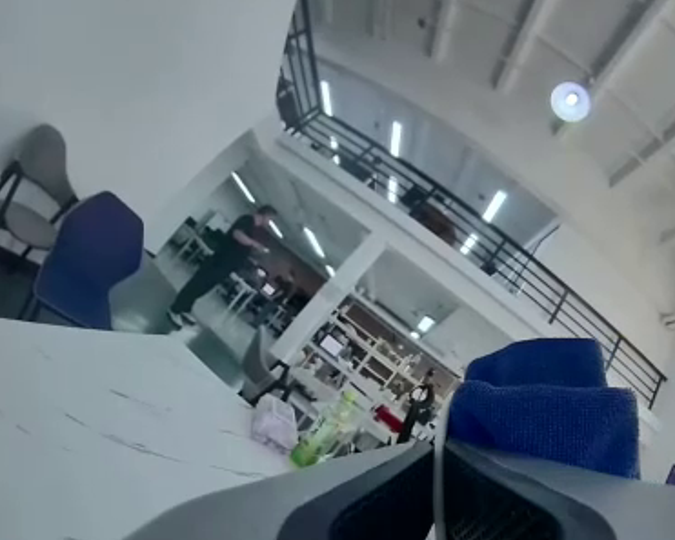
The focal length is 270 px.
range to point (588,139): 339.4 centimeters
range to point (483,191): 581.1 centimeters
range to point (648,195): 275.8 centimeters
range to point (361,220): 376.4 centimeters
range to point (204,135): 202.8 centimeters
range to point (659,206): 264.4 centimeters
